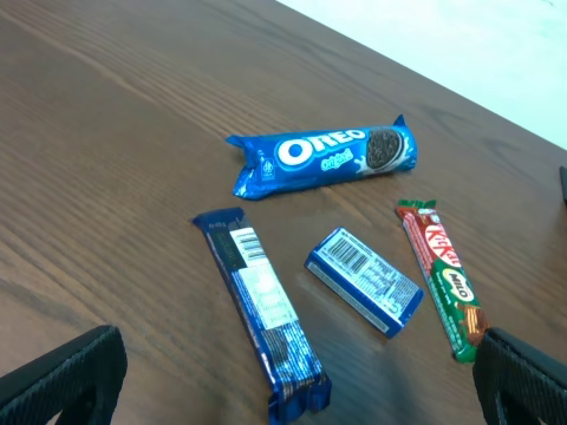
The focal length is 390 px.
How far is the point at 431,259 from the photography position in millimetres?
293

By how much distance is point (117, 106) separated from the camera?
33.5cm

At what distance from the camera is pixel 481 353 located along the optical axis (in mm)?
91

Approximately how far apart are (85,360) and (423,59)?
2.000 feet

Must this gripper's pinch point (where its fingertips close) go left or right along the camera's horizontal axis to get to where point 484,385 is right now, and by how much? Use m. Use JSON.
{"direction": "right", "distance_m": 0.045}

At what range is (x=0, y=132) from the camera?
0.930 feet

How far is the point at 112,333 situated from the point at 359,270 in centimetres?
18.8

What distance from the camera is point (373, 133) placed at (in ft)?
1.093

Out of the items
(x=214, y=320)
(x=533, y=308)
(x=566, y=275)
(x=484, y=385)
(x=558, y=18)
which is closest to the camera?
(x=484, y=385)

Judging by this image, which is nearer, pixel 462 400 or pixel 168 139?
pixel 462 400

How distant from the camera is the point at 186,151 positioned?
0.321m

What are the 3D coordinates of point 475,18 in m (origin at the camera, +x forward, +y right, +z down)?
(0.518, 0.266, -0.269)

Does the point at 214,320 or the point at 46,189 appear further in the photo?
the point at 46,189

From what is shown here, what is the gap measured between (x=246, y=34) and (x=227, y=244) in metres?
0.348

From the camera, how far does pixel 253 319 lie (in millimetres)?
219

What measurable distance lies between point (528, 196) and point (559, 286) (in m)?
0.124

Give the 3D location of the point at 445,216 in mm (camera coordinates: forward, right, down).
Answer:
(357, 154, 4)

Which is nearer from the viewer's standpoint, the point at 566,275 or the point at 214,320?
the point at 214,320

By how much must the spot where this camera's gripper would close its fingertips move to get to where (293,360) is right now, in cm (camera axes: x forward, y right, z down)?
(11.5, 0.3, 4.7)

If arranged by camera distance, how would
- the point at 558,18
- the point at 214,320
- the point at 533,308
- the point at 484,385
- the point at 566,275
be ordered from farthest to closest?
the point at 558,18
the point at 566,275
the point at 533,308
the point at 214,320
the point at 484,385

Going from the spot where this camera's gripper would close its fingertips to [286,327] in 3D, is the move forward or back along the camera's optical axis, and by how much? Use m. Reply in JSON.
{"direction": "forward", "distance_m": 0.126}

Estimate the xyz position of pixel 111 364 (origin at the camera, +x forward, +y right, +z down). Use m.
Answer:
(0.093, -0.041, 0.037)

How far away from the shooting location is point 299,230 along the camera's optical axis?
0.975 feet

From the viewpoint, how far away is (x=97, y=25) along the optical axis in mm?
410

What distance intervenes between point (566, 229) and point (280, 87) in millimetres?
348

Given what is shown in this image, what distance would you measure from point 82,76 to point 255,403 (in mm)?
314

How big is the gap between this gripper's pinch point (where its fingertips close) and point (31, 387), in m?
0.054
